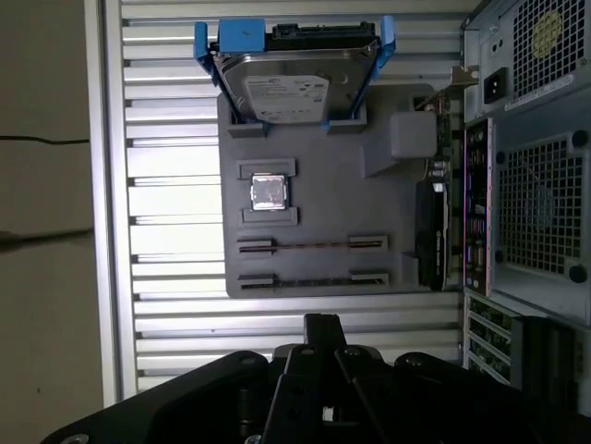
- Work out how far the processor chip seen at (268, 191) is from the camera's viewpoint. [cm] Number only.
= 35.0
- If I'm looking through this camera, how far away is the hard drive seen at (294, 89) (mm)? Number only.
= 263
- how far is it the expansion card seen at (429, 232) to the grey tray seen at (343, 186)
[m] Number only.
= 0.098
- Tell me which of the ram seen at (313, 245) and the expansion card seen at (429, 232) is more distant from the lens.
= ram
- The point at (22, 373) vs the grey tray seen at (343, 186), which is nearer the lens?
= grey tray seen at (343, 186)
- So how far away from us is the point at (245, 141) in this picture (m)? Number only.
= 0.358
